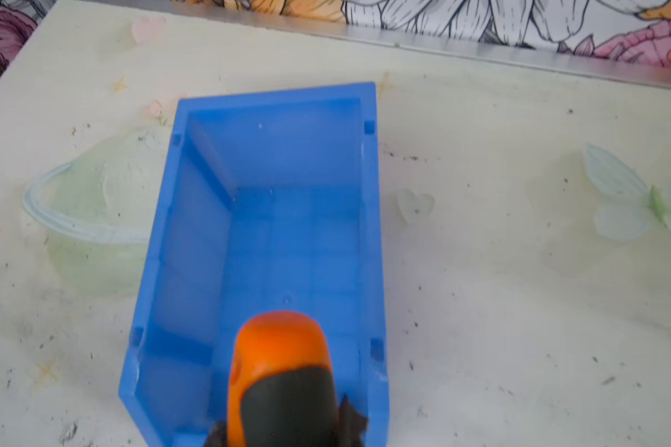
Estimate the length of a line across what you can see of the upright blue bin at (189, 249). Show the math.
Actual size: about 15.0 cm
Opposite edges: (141, 286), (383, 277)
Size in the image = sqrt((383 - 141)^2 + (286 - 277)^2) = 242 px
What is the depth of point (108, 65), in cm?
49.7
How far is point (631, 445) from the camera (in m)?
0.251
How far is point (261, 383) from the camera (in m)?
0.077
